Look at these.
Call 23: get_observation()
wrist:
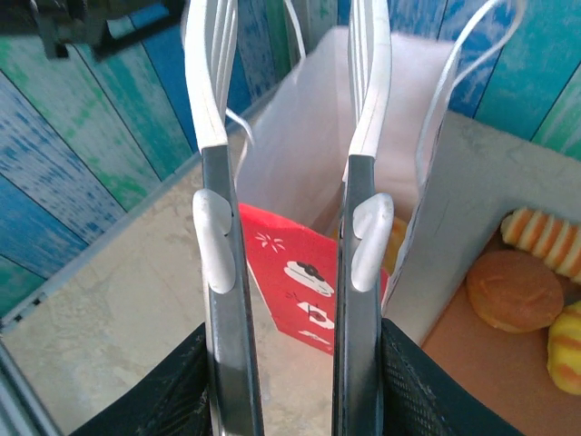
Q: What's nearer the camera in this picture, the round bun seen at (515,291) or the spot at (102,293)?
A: round bun seen at (515,291)
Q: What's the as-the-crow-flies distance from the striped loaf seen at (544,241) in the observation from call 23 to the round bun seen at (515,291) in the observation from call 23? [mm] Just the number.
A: 85
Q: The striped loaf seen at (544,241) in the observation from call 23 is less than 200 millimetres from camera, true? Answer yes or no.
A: No
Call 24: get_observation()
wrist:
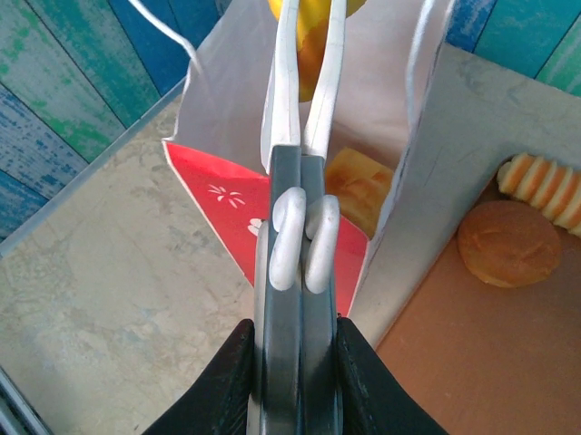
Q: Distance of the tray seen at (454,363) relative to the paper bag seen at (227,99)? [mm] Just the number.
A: 324
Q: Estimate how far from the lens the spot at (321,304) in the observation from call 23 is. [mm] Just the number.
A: 291
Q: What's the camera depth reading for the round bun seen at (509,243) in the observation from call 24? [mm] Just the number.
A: 348
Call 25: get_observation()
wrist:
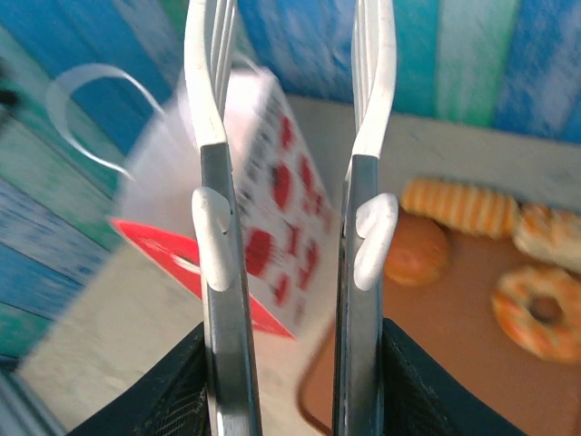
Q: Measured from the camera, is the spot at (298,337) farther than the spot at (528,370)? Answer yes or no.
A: Yes
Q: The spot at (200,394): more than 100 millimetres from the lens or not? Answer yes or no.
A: No
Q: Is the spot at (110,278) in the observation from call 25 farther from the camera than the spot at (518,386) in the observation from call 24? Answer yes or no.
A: Yes
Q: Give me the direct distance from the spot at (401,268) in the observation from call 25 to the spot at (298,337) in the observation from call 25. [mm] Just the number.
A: 166
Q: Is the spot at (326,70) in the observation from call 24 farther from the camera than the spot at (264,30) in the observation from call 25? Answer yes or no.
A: No
